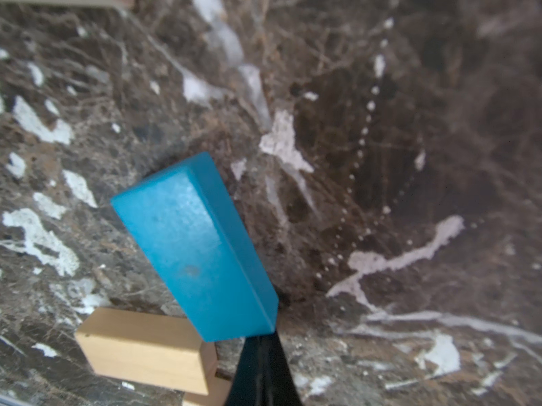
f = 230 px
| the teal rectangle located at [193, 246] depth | 6.6 cm |
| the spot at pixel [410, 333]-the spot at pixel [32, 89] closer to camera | The spot at pixel [32, 89] |
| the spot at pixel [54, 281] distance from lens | 10.8 cm |
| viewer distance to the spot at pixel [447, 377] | 9.8 cm |
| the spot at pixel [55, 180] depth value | 8.3 cm |
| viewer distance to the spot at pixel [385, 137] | 6.3 cm |
